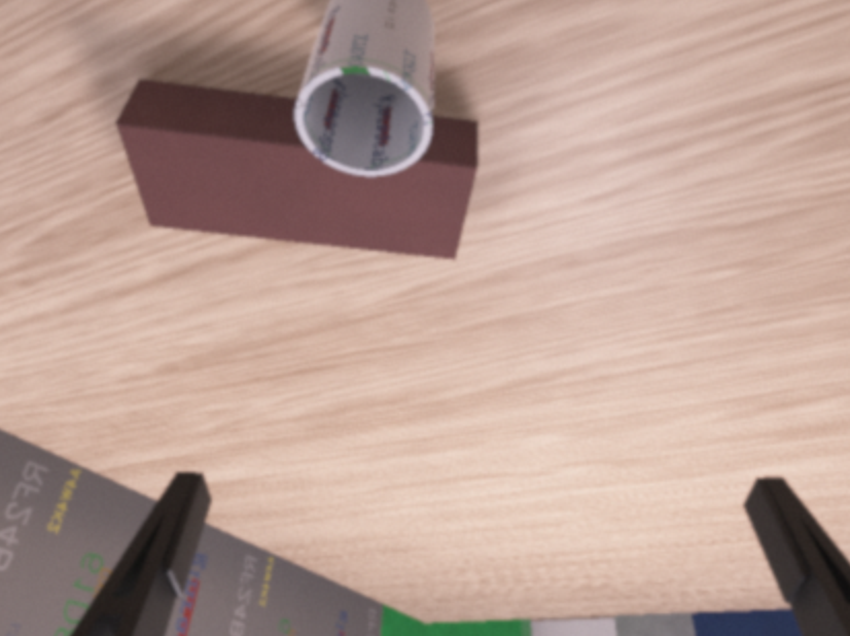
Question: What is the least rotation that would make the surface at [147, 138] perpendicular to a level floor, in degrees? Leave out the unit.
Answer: 89

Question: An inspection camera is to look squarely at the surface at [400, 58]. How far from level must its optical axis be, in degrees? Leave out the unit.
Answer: 1

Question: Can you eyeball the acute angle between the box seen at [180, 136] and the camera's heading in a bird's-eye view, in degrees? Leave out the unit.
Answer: 85

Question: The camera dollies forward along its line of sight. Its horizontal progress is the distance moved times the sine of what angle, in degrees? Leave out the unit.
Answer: 56

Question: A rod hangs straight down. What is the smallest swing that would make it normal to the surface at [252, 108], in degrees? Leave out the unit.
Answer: 90

